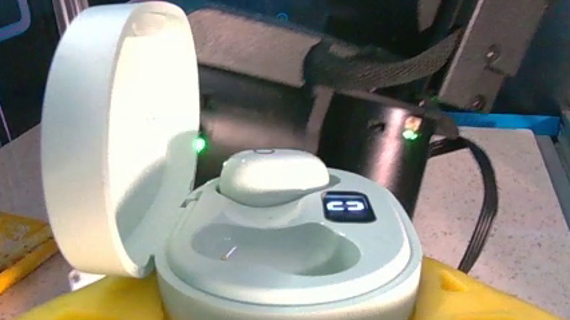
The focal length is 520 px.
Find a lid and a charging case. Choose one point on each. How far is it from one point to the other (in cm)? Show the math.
Lid: pixel (146, 117), depth: about 9.0 cm
Charging case: pixel (289, 300), depth: about 6.1 cm
Offset in the image plane: about 3.2 cm
Depth offset = 9.0 - 6.1 = 2.9 cm
Total distance = sqrt(offset in the image plane^2 + depth offset^2) = sqrt(3.2^2 + 2.9^2) = 4.3 cm
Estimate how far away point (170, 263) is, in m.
0.07
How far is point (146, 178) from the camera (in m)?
0.09
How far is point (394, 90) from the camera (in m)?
0.19
